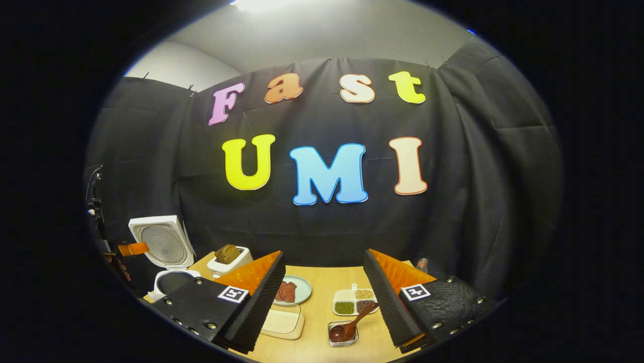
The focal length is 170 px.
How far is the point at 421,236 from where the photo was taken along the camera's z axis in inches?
26.48

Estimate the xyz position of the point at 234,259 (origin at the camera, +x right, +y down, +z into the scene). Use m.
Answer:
(-0.352, 0.332, 0.506)

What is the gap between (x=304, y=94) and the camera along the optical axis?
71.5 centimetres

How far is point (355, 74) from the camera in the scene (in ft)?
2.262

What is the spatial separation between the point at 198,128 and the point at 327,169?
0.833 m

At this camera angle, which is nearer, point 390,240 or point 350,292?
point 350,292

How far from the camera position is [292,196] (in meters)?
0.742

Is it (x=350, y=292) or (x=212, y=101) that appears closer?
(x=350, y=292)

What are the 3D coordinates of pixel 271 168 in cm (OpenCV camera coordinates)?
(-24.8, -9.1, 74.5)

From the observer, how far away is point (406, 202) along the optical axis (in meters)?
0.680

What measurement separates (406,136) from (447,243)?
668mm

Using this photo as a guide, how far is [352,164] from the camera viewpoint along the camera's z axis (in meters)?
0.706

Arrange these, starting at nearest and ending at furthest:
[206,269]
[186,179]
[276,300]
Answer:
[276,300] < [206,269] < [186,179]

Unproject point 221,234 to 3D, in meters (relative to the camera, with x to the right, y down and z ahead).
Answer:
(-0.611, 0.335, 0.787)

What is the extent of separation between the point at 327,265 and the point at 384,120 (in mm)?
863

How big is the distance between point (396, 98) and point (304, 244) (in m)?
0.980

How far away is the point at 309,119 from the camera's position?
717mm

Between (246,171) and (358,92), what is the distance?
0.740 metres

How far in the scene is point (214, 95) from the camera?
0.705m

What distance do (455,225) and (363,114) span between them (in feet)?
2.601

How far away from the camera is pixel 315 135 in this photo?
71.8cm

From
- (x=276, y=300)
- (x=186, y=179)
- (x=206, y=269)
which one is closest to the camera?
(x=276, y=300)
